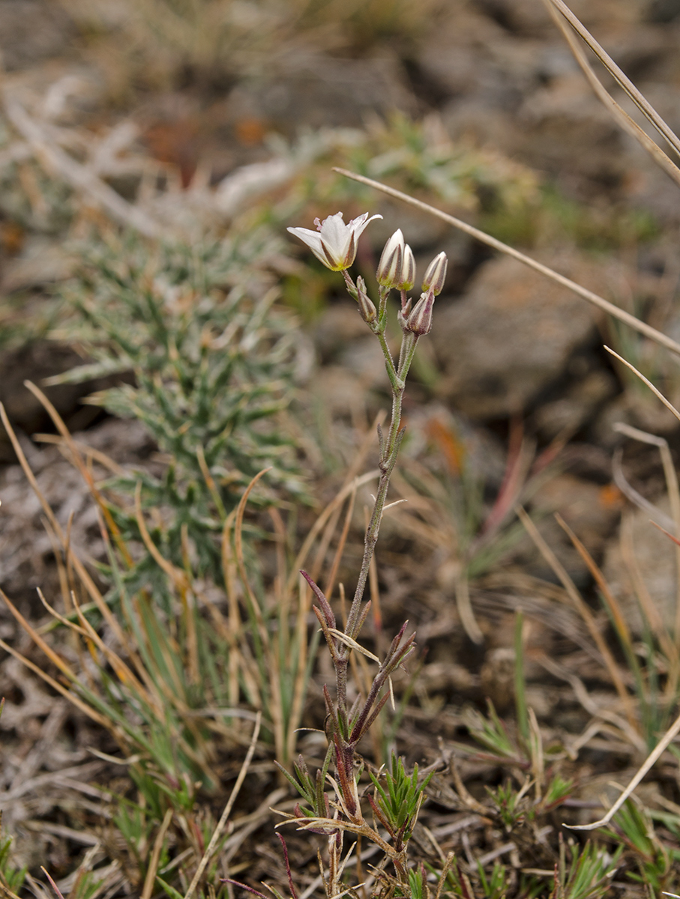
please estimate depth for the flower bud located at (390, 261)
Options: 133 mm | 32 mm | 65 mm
133 mm
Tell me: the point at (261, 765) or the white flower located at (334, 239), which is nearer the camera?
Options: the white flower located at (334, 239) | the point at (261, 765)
the white flower located at (334, 239)
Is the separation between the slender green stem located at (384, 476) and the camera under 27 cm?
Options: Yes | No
Yes
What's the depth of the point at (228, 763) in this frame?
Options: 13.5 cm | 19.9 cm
19.9 cm
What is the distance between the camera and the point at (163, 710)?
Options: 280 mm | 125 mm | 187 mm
187 mm
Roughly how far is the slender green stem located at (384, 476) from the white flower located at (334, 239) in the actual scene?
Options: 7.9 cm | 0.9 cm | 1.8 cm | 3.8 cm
3.8 cm
